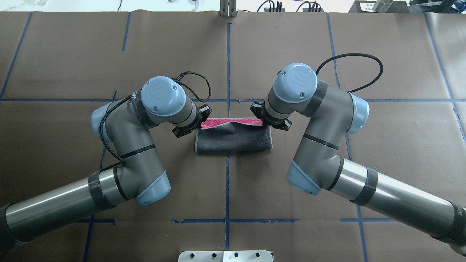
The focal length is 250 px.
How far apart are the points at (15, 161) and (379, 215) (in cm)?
114.0
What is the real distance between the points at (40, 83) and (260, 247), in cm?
93.7
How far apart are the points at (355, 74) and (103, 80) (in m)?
0.921
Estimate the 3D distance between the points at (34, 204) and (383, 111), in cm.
100.5
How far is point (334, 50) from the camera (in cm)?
97.7
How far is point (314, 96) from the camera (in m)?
0.495
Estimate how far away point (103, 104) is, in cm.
88.9
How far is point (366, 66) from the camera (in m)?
0.949
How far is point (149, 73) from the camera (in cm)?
93.3
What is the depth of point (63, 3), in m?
1.191
